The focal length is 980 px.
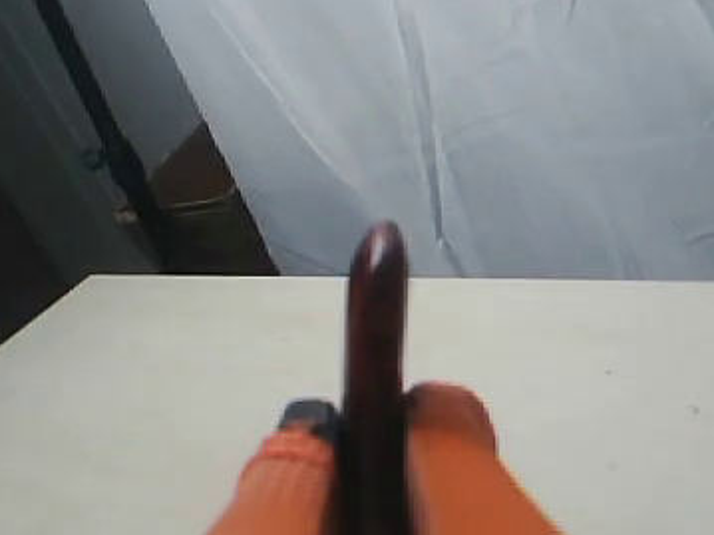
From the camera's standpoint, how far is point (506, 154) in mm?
651

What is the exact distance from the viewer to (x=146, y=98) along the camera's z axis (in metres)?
0.829

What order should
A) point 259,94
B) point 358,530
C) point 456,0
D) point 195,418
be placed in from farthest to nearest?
point 259,94 > point 456,0 > point 195,418 > point 358,530

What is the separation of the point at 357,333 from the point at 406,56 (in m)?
0.564

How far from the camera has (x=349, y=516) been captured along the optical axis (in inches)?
3.52

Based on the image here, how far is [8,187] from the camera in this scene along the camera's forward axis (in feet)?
5.440

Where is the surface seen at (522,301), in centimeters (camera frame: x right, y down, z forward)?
(8.5, 1.7, 50.4)

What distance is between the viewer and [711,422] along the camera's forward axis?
37.6 centimetres

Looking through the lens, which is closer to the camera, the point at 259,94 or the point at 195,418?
the point at 195,418

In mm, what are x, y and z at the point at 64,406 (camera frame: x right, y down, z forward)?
(-182, 86, 621)

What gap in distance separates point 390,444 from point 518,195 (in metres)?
0.577

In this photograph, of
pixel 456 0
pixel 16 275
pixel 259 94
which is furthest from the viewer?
pixel 16 275

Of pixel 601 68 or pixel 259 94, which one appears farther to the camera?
pixel 259 94

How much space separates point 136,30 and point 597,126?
0.393 meters

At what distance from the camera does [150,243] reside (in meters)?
0.891

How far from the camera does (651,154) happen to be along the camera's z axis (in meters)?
0.588

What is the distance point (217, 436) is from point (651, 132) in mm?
305

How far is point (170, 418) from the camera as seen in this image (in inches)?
21.71

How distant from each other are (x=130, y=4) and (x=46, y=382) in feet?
1.012

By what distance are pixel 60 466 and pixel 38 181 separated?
112.4cm

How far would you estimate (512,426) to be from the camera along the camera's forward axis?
1.384 ft

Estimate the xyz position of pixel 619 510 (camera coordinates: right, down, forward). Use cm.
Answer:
(9.4, 8.6, 35.8)

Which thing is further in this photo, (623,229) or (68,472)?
(623,229)
